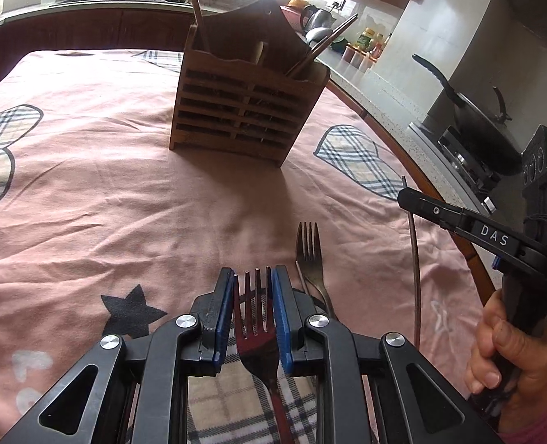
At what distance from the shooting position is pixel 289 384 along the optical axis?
0.157 meters

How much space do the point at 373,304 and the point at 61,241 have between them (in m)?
0.281

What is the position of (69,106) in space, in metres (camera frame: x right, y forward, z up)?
(-0.267, 0.228, 0.152)

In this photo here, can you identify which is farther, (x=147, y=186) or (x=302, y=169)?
(x=302, y=169)

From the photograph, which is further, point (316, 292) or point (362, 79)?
point (362, 79)

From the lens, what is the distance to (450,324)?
260 millimetres

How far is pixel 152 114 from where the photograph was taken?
0.907 ft

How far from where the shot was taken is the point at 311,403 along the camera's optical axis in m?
0.152

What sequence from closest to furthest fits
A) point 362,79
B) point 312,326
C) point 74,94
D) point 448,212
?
1. point 312,326
2. point 448,212
3. point 74,94
4. point 362,79

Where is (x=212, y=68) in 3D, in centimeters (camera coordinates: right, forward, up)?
(-5.4, 19.7, 14.1)

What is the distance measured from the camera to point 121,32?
79.4cm

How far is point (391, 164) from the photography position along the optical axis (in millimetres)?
456

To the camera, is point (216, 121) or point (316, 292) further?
point (216, 121)

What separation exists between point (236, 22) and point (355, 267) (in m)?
0.289

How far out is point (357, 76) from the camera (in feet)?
2.648

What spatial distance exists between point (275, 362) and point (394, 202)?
0.311 m

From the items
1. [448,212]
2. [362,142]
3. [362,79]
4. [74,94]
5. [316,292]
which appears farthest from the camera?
[362,79]

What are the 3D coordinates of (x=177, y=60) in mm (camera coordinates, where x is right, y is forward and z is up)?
(-195, 427, 341)

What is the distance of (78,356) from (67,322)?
24 millimetres

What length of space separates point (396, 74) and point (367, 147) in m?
0.630

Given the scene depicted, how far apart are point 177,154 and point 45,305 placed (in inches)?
7.90

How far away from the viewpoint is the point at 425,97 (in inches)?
27.64

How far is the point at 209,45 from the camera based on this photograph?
21.3cm
